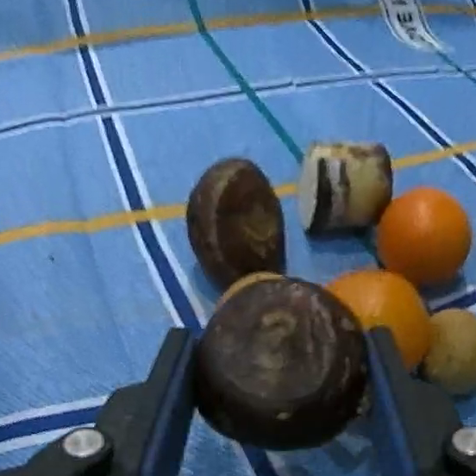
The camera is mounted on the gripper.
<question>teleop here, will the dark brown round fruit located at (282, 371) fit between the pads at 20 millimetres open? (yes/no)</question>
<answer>no</answer>
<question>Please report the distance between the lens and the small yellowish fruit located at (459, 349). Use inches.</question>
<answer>5.7 inches</answer>
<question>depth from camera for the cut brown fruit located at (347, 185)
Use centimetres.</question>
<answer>18.8 centimetres</answer>
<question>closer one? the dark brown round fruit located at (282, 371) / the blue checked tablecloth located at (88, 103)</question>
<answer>the dark brown round fruit</answer>
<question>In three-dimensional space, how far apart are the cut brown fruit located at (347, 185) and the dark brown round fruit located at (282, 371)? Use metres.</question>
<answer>0.097 metres</answer>
